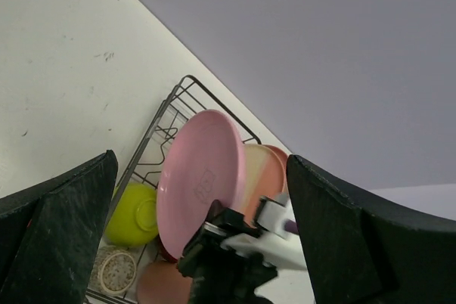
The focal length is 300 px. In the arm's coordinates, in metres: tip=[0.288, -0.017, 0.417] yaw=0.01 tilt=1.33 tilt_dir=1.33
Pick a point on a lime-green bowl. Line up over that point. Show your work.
Lime-green bowl: pixel (134, 213)
Going straight down, the gripper lands at: (14, 202)
Offset right in the image ≈ 0.151 m
Offset up in the image ≈ -0.011 m
Image right, in the arm's axes = (cos(yaw), sin(yaw)) = (cos(0.01), sin(0.01)) = (1.000, 0.010)
Image up, in the arm's axes = (-sin(yaw), cos(yaw)) = (-0.010, 1.000)
Move = offset right × image right + offset up × image up = 0.151 × (1.000, 0.010) + (-0.011) × (-0.010, 1.000) = (0.151, -0.009) m
Target = tip + move = (0.288, -0.017) + (0.151, -0.009) = (0.439, -0.026) m
Length of the move = √(0.151² + (-0.009)²) = 0.151 m
Lined up before moving (within 0.02 m)? 0.151 ≥ 0.02, so no
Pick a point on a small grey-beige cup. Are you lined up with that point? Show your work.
Small grey-beige cup: pixel (117, 271)
Going straight down, the gripper lands at: (14, 202)
Offset right in the image ≈ 0.141 m
Offset up in the image ≈ -0.095 m
Image right, in the arm's axes = (cos(yaw), sin(yaw)) = (cos(0.01), sin(0.01)) = (1.000, 0.010)
Image up, in the arm's axes = (-sin(yaw), cos(yaw)) = (-0.010, 1.000)
Move = offset right × image right + offset up × image up = 0.141 × (1.000, 0.010) + (-0.095) × (-0.010, 1.000) = (0.142, -0.094) m
Target = tip + move = (0.288, -0.017) + (0.142, -0.094) = (0.430, -0.111) m
Length of the move = √(0.142² + (-0.094)²) = 0.170 m
Lined up (within 0.02 m)? 0.170 ≥ 0.02, so no
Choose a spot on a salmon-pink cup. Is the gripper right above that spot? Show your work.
Salmon-pink cup: pixel (162, 285)
Going straight down, the gripper lands at: (14, 202)
Offset right in the image ≈ 0.213 m
Offset up in the image ≈ -0.119 m
Image right, in the arm's axes = (cos(yaw), sin(yaw)) = (cos(0.01), sin(0.01)) = (1.000, 0.010)
Image up, in the arm's axes = (-sin(yaw), cos(yaw)) = (-0.010, 1.000)
Move = offset right × image right + offset up × image up = 0.213 × (1.000, 0.010) + (-0.119) × (-0.010, 1.000) = (0.214, -0.117) m
Target = tip + move = (0.288, -0.017) + (0.214, -0.117) = (0.502, -0.134) m
Length of the move = √(0.214² + (-0.117)²) = 0.244 m
Lined up (within 0.02 m)? 0.244 ≥ 0.02, so no
